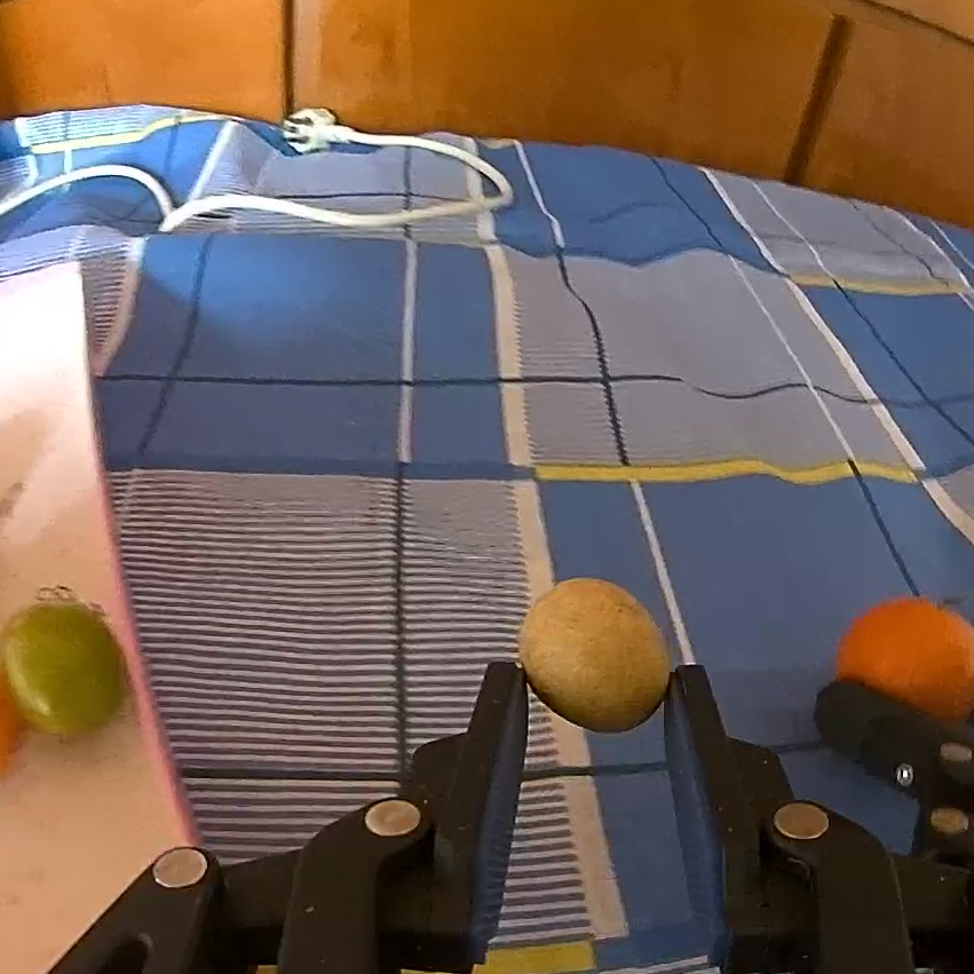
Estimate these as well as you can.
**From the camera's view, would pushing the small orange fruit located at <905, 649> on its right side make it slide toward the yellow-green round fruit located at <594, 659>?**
yes

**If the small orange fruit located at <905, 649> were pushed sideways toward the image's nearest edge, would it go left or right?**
right

